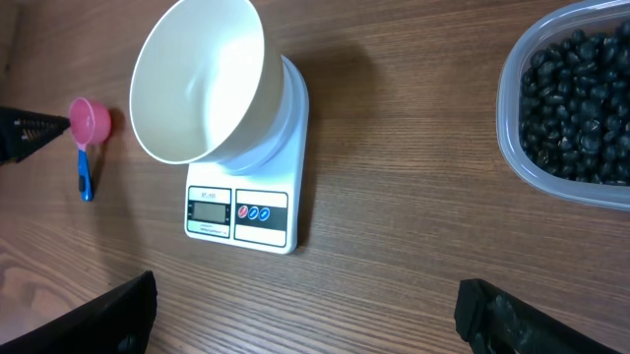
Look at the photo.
Prompt: If the image were rotated a full 360 degrees, which side would the display near [209, 211] be on, left or right?
Response: Left.

Prompt: If the camera wanted to lean toward the display near [209, 211], which way would it lean, right or left?
Response: Left.

